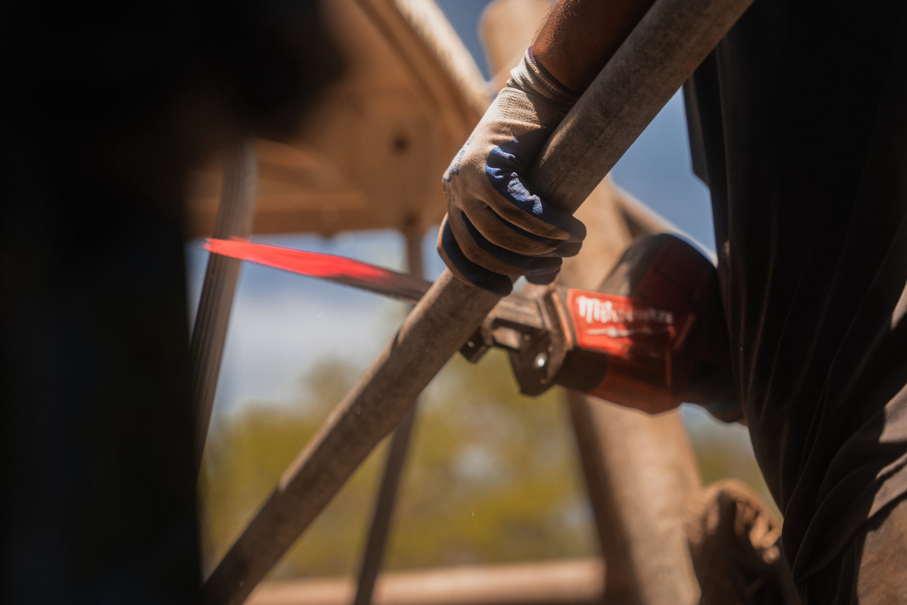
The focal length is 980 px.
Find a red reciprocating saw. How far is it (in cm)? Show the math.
Location: (581, 328)
Edge pixels: (208, 248), (726, 350)
Span in pixels = √((726 - 208)² + (350 - 248)²) = 528 px
Real span ≈ 50.6 cm
Depth = focal length · real span / span in pixels = 980 · 50.6 / 528 = 93.9 cm
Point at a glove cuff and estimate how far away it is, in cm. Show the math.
Location: (541, 83)
Edge pixels: (516, 66), (573, 104)
Span in pixels = √((573 - 516)² + (104 - 66)²) = 69 px
Real span ≈ 5.4 cm
Depth = focal length · real span / span in pixels = 980 · 5.4 / 69 = 76.7 cm
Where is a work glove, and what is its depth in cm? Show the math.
Location: (503, 190)
Edge pixels: (493, 290), (530, 47)
Span in pixels = √((530 - 493)² + (290 - 47)²) = 246 px
Real span ≈ 19.2 cm
Depth = focal length · real span / span in pixels = 980 · 19.2 / 246 = 76.5 cm
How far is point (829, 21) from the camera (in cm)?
77.5
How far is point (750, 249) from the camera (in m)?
0.820
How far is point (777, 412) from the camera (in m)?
0.802
